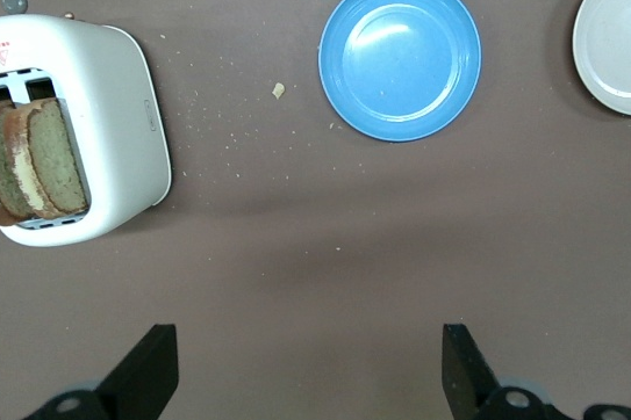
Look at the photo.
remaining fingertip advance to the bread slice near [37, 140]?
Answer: 22.2 cm
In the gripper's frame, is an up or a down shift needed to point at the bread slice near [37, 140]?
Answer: up
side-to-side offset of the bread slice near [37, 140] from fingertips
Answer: left: 24.8 cm
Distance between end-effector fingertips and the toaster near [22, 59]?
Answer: 40.3 cm
